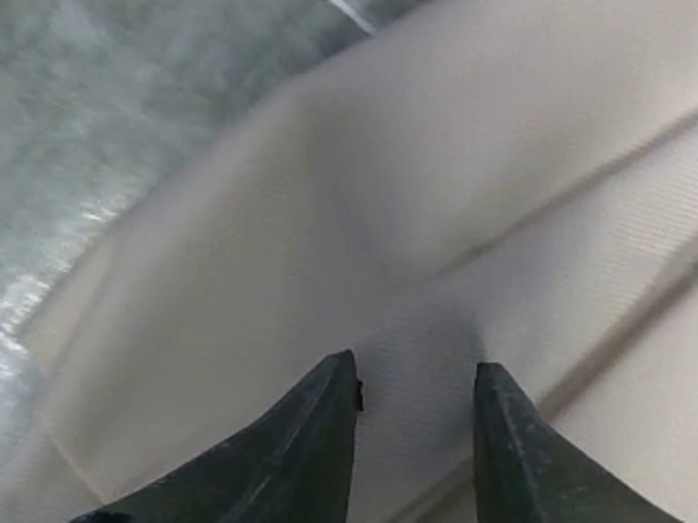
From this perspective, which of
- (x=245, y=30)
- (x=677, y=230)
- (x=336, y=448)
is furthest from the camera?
(x=245, y=30)

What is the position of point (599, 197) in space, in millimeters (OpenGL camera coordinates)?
(47, 12, -150)

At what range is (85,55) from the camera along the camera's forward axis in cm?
16.7

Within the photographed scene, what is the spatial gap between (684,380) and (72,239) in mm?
122

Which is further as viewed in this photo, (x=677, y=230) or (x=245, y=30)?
(x=245, y=30)

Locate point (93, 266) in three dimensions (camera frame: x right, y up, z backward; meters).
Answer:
(-0.049, -0.001, -0.166)

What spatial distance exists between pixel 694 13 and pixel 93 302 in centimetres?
12.4

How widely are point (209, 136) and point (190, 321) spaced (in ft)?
0.131

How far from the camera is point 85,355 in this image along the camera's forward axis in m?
0.155

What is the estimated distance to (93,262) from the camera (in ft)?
0.544

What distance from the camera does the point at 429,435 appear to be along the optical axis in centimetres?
15.1

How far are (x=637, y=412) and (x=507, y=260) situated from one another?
39 mm

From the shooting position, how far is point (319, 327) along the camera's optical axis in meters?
0.154

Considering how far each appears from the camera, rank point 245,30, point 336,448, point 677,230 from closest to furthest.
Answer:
point 336,448 → point 677,230 → point 245,30

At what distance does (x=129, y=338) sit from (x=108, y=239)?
0.075 feet

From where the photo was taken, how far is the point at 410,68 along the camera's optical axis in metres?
0.153

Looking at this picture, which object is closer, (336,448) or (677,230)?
(336,448)

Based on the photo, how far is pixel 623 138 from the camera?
151 mm

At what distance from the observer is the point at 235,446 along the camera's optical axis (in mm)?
102

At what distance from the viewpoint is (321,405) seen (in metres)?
0.117

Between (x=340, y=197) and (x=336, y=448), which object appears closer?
(x=336, y=448)

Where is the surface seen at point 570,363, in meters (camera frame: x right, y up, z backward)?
(0.041, -0.019, -0.150)

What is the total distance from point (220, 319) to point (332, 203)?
0.096 ft
